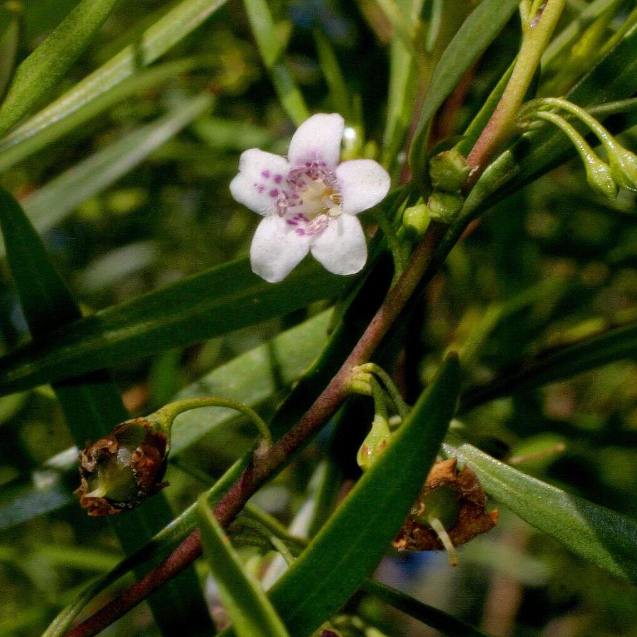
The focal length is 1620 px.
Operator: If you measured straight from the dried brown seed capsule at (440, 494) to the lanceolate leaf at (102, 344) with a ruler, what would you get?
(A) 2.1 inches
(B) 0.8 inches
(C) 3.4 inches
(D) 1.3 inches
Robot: (D) 1.3 inches
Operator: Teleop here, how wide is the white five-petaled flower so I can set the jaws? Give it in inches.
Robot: 0.6 inches.
